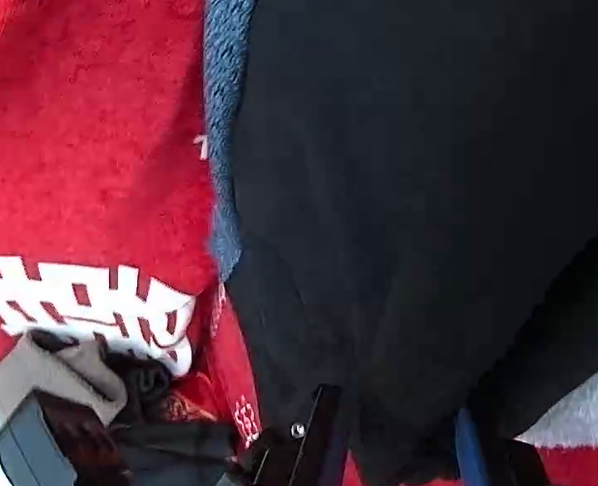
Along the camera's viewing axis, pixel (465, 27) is 4.0 inches out.
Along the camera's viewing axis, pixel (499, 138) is 4.0 inches out.
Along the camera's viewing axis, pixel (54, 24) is 9.0 inches out.
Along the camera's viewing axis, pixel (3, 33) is 8.7 inches out.
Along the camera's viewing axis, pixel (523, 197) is 4.0 inches out.
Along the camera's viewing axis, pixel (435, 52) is 4.4 inches out.
